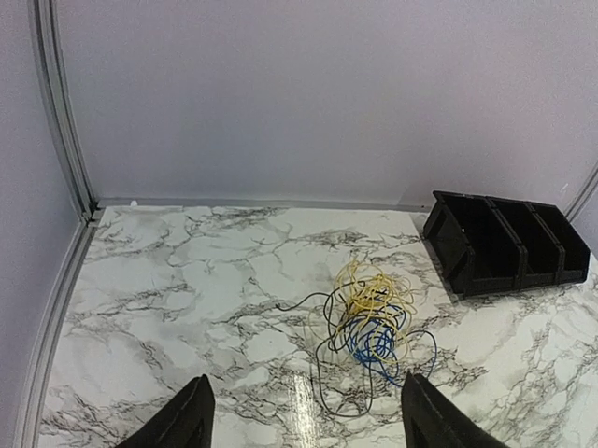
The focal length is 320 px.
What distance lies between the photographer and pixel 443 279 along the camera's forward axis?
0.457 m

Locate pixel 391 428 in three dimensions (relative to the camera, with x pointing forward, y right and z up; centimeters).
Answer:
(28.7, 9.4, -21.5)

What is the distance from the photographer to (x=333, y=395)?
31.1 centimetres

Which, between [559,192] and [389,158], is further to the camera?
[559,192]

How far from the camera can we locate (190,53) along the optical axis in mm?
356

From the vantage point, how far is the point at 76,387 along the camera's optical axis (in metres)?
0.255

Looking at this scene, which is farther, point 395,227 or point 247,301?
point 395,227

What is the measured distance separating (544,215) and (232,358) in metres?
0.656

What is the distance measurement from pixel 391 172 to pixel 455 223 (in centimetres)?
15.9

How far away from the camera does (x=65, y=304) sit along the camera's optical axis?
326mm

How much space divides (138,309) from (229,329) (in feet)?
0.387

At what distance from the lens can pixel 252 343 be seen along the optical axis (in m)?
0.342

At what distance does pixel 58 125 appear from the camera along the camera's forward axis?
360mm

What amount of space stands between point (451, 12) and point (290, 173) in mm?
364

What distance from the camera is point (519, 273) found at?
1.367 feet

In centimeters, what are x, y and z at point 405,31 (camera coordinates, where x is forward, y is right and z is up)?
(36.7, 14.0, 27.9)

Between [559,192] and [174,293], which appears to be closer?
[174,293]
